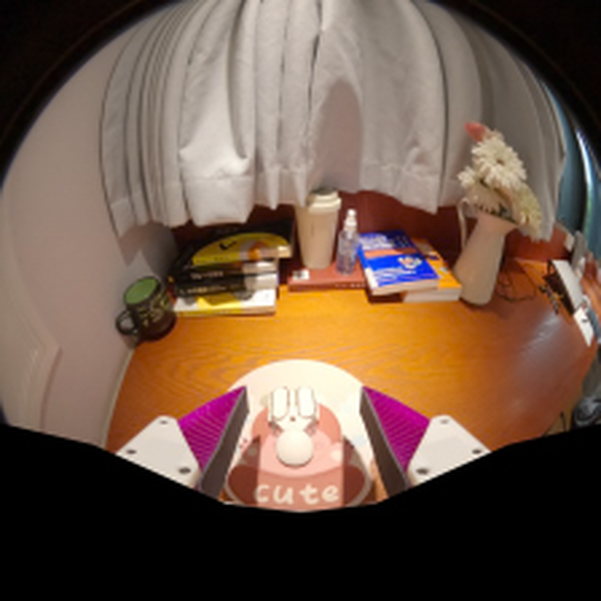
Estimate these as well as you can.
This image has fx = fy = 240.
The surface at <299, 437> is 3.8 cm above the table.
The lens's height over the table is 31.2 cm.
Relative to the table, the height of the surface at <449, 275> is 3.9 cm.
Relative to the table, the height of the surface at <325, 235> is 10.7 cm.
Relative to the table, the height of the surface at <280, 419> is 3.3 cm.
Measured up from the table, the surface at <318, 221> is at 14.1 cm.
